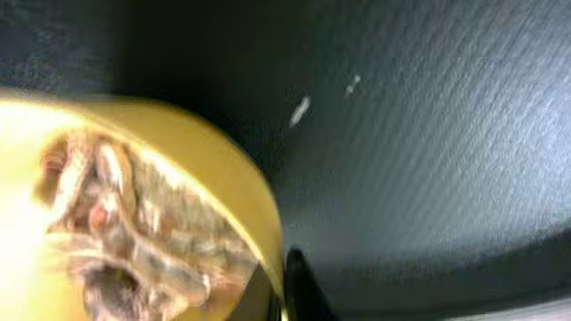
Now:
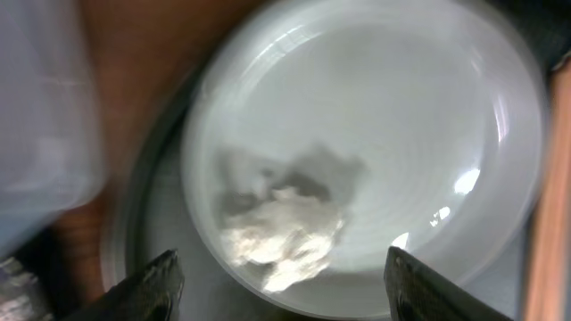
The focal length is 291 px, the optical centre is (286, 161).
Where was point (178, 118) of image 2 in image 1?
out of view
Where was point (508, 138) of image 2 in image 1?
out of view
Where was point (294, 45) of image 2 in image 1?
out of view
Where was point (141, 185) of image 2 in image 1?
out of view
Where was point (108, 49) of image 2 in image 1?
out of view
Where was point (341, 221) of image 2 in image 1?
out of view
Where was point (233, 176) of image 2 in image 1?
out of view
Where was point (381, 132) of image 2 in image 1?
out of view
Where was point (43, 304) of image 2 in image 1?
out of view
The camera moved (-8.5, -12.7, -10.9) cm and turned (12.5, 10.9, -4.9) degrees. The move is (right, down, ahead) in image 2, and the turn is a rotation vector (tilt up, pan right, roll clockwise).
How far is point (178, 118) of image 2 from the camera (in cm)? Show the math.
Match in image 1: out of view, so can't triangulate
Depth ≈ 16.0 cm
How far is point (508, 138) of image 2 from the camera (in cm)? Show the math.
Match in image 1: out of view, so can't triangulate
Depth ≈ 16.8 cm
